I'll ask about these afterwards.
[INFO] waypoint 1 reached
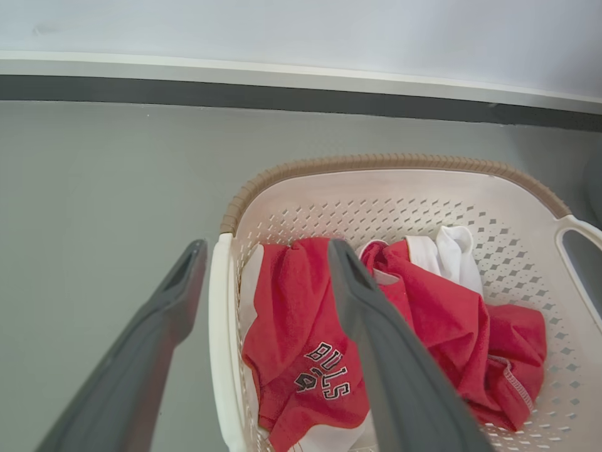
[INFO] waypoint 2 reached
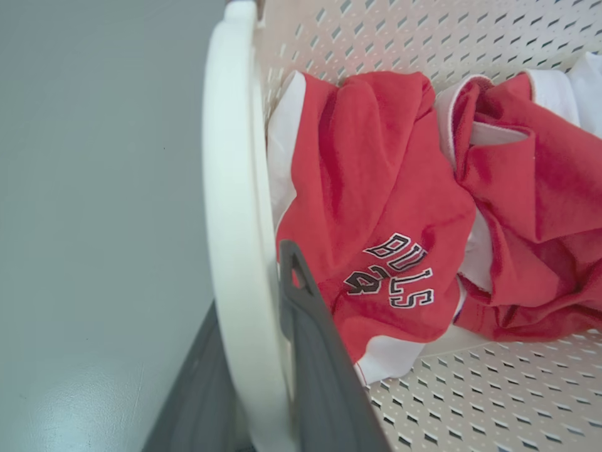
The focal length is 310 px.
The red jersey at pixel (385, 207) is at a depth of 15 centimetres.
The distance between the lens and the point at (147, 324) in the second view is 21 centimetres.
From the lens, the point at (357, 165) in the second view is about 14 centimetres away.
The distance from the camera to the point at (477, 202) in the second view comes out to 18 centimetres.
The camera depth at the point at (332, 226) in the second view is 14 centimetres.
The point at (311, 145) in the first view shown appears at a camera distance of 43 centimetres.
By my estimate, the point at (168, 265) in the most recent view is 22 centimetres from the camera.
